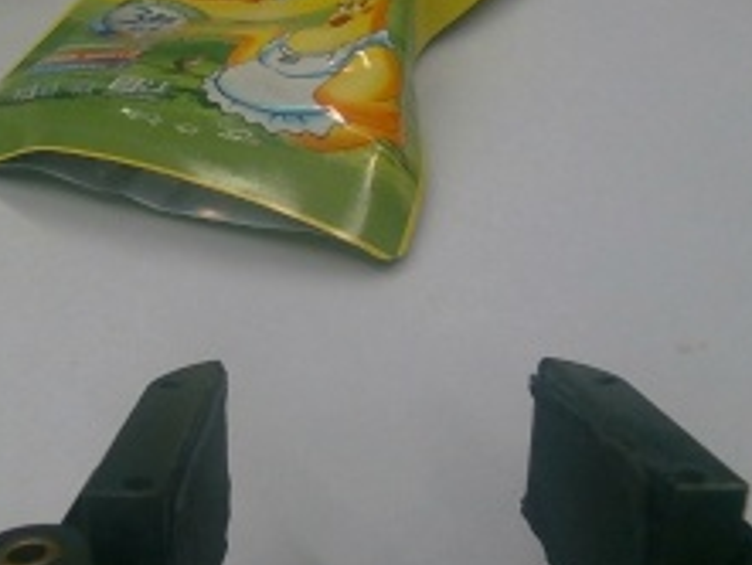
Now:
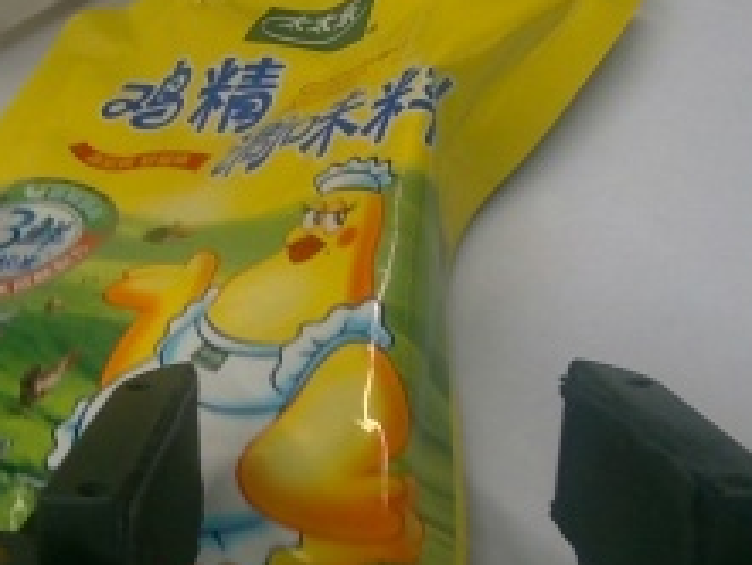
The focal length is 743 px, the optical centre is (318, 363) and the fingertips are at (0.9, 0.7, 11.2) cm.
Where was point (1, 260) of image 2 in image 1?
[134, 27]
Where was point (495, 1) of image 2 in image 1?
out of view
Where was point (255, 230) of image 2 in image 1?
[305, 17]
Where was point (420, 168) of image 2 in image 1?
out of view
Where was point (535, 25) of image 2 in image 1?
out of view
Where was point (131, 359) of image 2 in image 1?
[242, 58]
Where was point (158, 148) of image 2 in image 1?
out of view
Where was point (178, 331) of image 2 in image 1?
[269, 49]
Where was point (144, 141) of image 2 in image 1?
out of view
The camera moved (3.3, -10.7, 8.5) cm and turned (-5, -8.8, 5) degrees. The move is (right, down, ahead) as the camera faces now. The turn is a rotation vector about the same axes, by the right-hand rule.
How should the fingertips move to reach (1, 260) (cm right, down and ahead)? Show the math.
Same point in image 1: (134, 27)
Lens distortion: small
Without the rotation = (134, 27) rotated by (5, 8.8, -5) degrees = (215, -30)
Disparity in y = -30 - 260 = -290 px
Pixels from centre = -30 - 363 = -393 px
Depth = (focal length * move down - pixels from centre * move ahead) / disparity = (743 * (-10.7) - (-393) * 8.5) / (-290) = (-7950.1 - (-3340.5)) / (-290) = -4609.6 / (-290) = 15.9 cm
Right of the camera = (x - centre x) * depth / focal length = (1 - 318) * 15.9 / 743 = -6.8 cm
Down from the camera = (y - centre y) * depth / focal length = (260 - 363) * 15.9 / 743 = -2.2 cm
From the fingertips = (right, down, depth) - fingertips = (-6.8, -2.2, 15.9) - (0.9, 0.7, 11.2) = (-7.7, -2.9, 4.7) cm
Would closing now pinch that exact spot? no
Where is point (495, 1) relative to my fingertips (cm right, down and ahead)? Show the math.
Same point in image 1: out of view, so can't triangulate
Estimated depth: about 15.7 cm
Right of the camera = (x - centre x) * depth / focal length = (495 - 318) * 15.7 / 743 = 3.7 cm
Down from the camera = (y - centre y) * depth / focal length = (1 - 363) * 15.7 / 743 = -7.6 cm
From the fingertips = (right, down, depth) - fingertips = (3.7, -7.6, 15.7) - (0.9, 0.7, 11.2) = (2.8, -8.3, 4.5) cm
Would closing now pinch that exact spot? no
